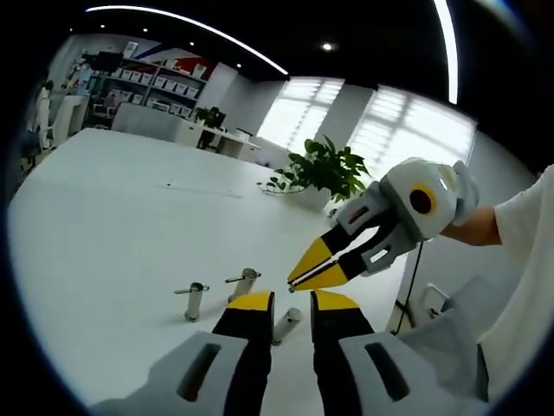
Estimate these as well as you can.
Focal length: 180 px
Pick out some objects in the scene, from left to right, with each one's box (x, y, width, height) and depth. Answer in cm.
- white storage box: [170, 103, 13, 12]; 358.2 cm
- white storage box: [175, 83, 12, 12]; 337.5 cm
- metal cylinder: [184, 283, 23, 39]; 16.5 cm
- metal cylinder: [228, 268, 33, 35]; 20.8 cm
- white window blind: [257, 77, 87, 76]; 336.2 cm
- green potted plant: [257, 136, 112, 75]; 80.9 cm
- metal cylinder: [272, 308, 31, 38]; 17.6 cm
- white window blind: [349, 87, 127, 97]; 213.2 cm

